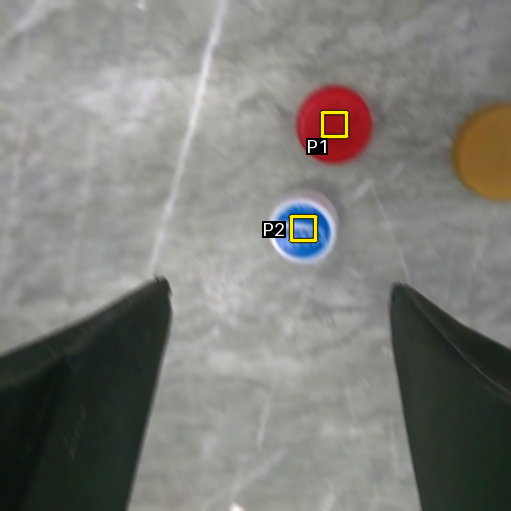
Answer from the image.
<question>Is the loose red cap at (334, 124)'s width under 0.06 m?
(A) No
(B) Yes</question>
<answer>B</answer>
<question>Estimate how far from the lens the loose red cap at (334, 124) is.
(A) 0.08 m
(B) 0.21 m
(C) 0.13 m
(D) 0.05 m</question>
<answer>B</answer>
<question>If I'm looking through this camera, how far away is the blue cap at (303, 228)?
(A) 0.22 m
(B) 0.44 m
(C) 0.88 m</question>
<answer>A</answer>
